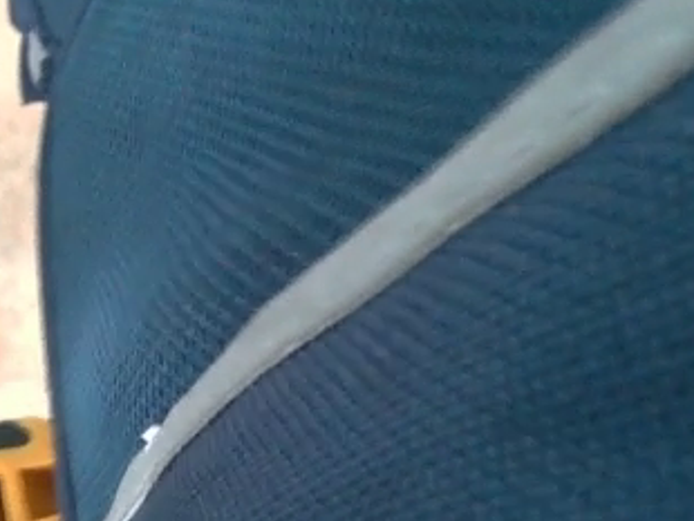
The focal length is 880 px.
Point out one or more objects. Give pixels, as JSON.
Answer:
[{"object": "backpack", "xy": [509, 392]}]

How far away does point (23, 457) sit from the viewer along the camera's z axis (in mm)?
152

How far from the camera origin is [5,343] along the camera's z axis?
496 mm

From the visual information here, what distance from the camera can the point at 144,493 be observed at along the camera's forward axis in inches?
3.72

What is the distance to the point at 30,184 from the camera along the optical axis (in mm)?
430

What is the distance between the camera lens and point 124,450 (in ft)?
0.33
